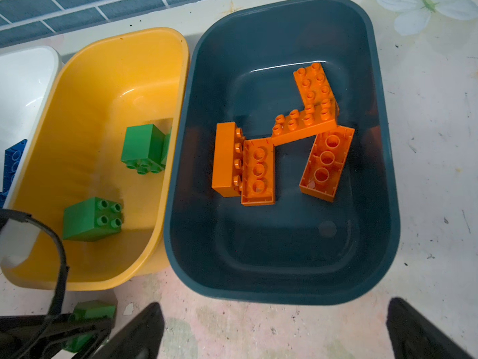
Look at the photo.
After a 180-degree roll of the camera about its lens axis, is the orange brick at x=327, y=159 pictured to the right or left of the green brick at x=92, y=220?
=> left
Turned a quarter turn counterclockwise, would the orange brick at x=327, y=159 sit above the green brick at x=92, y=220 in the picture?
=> yes
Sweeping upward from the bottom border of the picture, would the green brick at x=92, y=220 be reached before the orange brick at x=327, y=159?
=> yes
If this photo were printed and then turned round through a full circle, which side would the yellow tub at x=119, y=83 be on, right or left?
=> left
